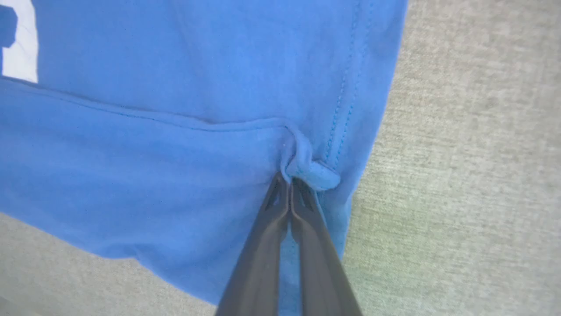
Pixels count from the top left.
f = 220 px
Q: Estimate how far from the lens the garment at (175, 66) is. Measure in mm.
A: 95
Q: Tell me the distance between the camera and the point at (254, 187). Measure in mm.
A: 98
Q: I want to know how far the point at (439, 299) is from the camera. Measure in mm.
A: 96
Q: The point at (275, 189) from the garment at (175, 66), distance in mm?
A: 70
